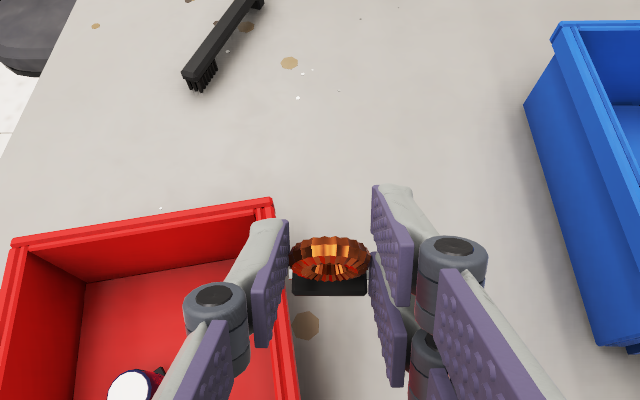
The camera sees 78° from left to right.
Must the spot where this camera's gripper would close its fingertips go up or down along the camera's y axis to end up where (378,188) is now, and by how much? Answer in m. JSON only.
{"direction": "up", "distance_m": 0.025}

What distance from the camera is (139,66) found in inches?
13.88

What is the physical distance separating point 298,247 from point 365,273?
0.115ft

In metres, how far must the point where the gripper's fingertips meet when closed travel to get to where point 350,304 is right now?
0.128

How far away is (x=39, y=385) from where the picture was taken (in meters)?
0.199

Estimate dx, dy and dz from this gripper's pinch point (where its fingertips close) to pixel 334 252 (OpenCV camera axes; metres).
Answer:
(0.002, -0.004, 0.003)

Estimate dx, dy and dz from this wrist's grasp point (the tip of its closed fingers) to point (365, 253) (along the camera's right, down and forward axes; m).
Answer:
(0.013, -0.003, 0.009)

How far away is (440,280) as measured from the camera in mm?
82

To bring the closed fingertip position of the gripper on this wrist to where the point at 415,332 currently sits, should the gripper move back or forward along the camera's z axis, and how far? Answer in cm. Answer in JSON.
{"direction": "back", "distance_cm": 2.7}

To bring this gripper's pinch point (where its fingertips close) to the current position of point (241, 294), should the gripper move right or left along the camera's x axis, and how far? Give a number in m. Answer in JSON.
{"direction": "left", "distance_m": 0.022}

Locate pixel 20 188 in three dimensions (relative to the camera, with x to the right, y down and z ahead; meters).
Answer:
(-0.224, -0.009, 0.294)

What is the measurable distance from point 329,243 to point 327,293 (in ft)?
0.101

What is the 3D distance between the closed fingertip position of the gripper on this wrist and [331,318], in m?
0.126

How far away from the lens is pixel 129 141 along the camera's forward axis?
0.312 m

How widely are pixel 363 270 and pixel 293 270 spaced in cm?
2.6

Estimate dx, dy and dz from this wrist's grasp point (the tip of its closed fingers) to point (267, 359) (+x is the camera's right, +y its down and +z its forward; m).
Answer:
(-0.034, 0.072, 0.101)

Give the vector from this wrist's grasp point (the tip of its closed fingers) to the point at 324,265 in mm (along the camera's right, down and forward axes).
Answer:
(-2, 4, 22)

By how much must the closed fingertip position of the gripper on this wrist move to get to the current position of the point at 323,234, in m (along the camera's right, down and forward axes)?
(-0.001, 0.002, 0.142)

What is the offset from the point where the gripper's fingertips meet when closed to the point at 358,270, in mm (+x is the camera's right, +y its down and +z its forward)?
(11, 4, 12)

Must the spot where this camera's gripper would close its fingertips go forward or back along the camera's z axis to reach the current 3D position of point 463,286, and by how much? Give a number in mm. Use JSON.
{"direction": "back", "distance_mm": 53}
